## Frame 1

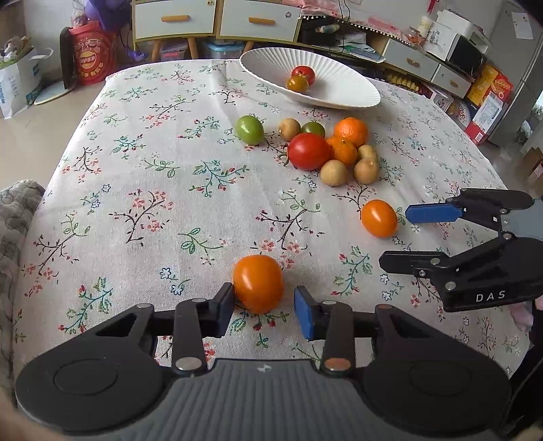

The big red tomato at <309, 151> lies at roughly 8.5 inches from the camera.
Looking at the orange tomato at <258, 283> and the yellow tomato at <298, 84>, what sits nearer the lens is the orange tomato.
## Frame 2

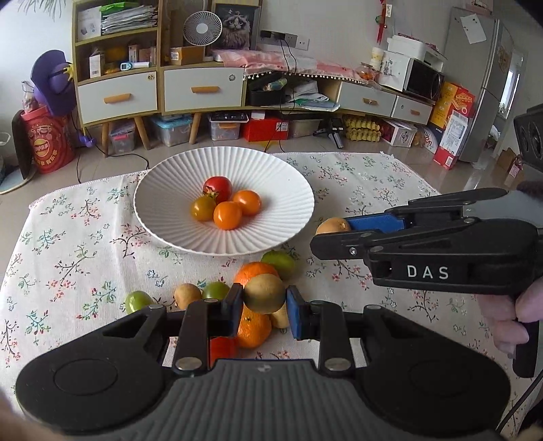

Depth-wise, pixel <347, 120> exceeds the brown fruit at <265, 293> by 48.2 inches.
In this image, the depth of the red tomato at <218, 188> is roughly 11.7 inches.
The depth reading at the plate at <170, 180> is 12.0 inches.
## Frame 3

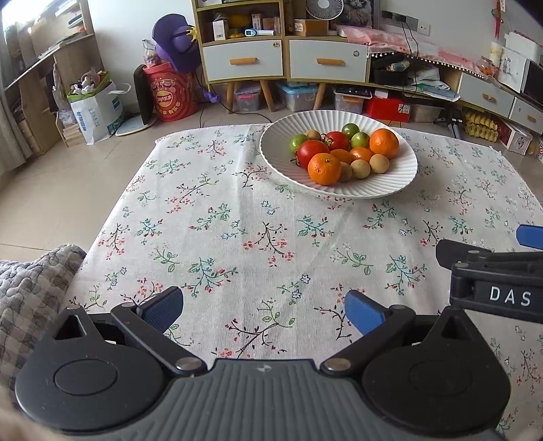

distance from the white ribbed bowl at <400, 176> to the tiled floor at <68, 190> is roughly 52.6 inches
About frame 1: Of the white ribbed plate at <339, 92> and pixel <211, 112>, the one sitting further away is the white ribbed plate at <339, 92>.
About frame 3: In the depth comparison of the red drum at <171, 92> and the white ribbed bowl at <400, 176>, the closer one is the white ribbed bowl.
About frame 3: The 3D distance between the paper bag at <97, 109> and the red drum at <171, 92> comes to 18.2 inches.
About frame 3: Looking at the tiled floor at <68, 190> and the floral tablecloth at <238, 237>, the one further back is the tiled floor.
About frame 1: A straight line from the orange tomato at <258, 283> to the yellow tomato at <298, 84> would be 11.2 inches long.
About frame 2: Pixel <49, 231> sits 9.9 inches from the camera.
